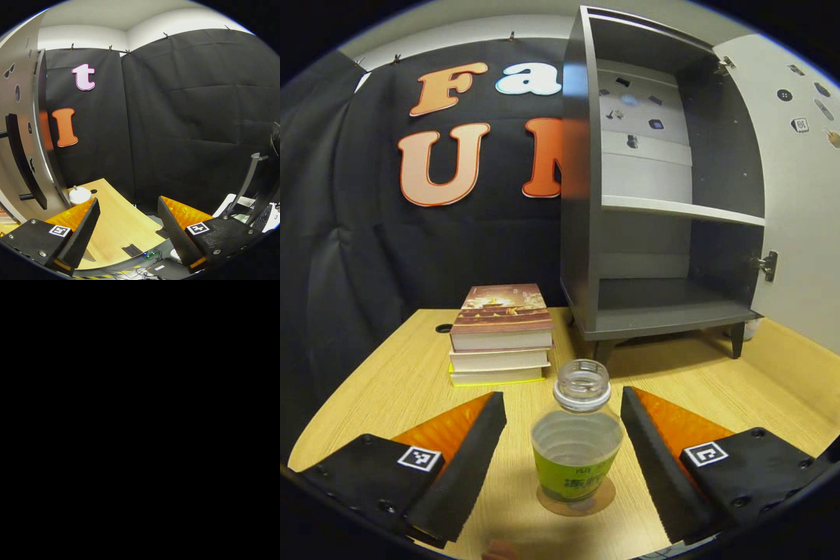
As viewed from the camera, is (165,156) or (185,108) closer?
(185,108)

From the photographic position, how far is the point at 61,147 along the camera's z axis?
33.83 inches

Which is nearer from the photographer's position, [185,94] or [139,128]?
[185,94]

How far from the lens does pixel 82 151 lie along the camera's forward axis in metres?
0.997

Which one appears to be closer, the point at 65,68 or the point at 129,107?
the point at 65,68

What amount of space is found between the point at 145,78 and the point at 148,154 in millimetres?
809

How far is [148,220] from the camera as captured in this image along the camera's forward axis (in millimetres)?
539

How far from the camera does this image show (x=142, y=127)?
113.8 centimetres

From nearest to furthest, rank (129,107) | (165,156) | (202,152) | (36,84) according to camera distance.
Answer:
(36,84), (202,152), (165,156), (129,107)

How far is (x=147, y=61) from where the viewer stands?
37.52 inches

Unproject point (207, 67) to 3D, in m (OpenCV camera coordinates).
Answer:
(0.451, -0.519, 0.574)

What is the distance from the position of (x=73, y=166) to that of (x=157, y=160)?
0.747m

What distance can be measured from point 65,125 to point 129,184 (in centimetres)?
102.4

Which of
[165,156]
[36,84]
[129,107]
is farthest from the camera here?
[129,107]

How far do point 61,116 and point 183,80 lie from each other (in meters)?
0.973

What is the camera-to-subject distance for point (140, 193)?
1.303 metres

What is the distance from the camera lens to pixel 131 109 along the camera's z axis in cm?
120.3

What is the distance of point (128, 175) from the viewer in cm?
134.6

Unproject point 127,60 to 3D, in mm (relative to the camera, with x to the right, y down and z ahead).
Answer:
(-118, -1029, 1135)

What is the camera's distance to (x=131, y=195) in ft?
4.632

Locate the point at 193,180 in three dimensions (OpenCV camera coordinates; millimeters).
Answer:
(384, 321, 783)

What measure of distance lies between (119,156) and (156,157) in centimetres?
39.8
